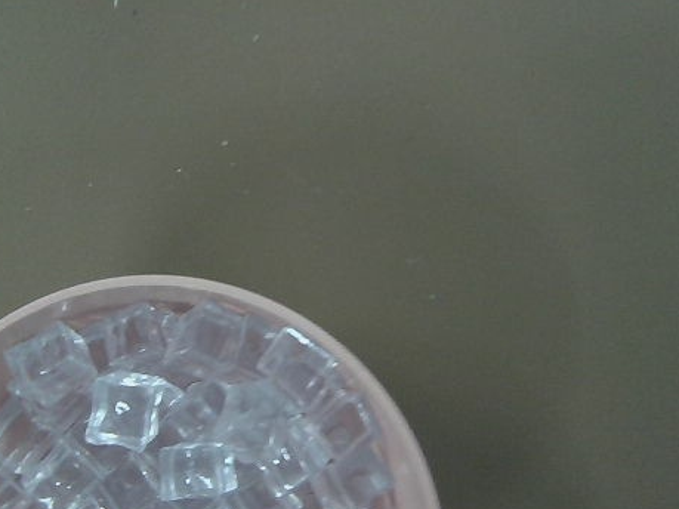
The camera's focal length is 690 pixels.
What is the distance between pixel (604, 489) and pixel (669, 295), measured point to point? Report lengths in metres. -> around 0.094 metres
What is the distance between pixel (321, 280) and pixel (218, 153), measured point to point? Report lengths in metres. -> around 0.077 metres
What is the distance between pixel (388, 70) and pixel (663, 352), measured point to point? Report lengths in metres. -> around 0.181 metres
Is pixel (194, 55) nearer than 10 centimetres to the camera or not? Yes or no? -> no
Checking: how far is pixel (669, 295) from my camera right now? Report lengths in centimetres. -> around 32.0 centimetres
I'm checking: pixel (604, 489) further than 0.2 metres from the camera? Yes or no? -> yes
